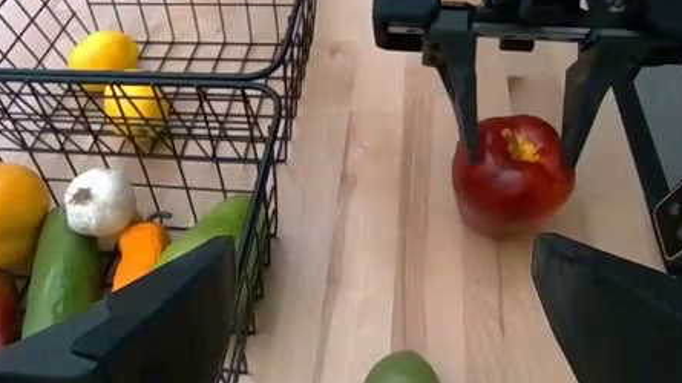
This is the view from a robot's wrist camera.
### Give me the depth of the surface at (304, 187).
Options: 221 mm | 399 mm
399 mm

### By what amount is the surface at (115, 126) deeper than the surface at (521, 126)?
Options: 49 mm | 225 mm | 105 mm | 23 mm
105 mm

### distance from camera to the surface at (391, 239)?
Options: 253 mm | 366 mm
366 mm

### What's the depth to the surface at (88, 279)?
Options: 320 mm | 194 mm
320 mm

### Tell me whether the surface at (563, 222) is closer to the camera than the surface at (383, 98).
Options: No | Yes
Yes

### I'd like to know the distance between the surface at (521, 126) and the surface at (391, 239).
Options: 209 mm | 121 mm
121 mm

